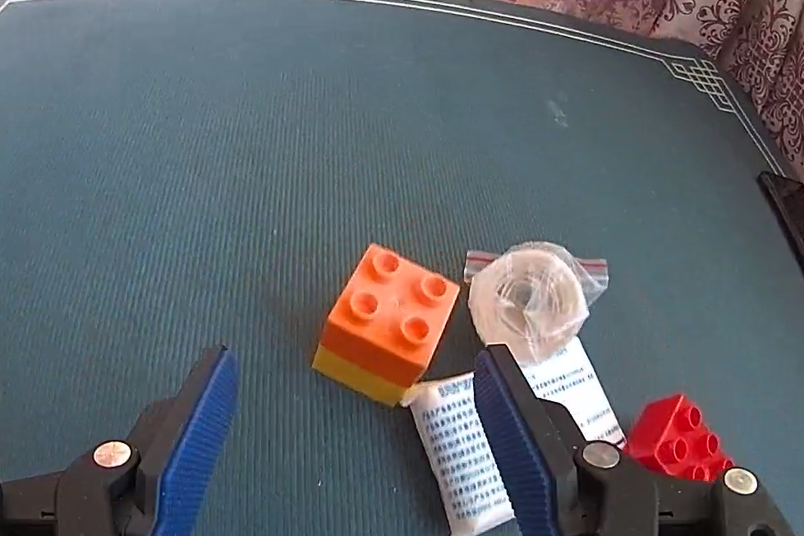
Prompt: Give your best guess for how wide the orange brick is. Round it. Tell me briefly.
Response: roughly 3 cm

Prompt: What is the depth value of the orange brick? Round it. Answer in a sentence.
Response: The camera is 14 cm from the orange brick.

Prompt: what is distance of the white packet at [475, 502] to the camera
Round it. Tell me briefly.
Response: 13 cm, roughly.

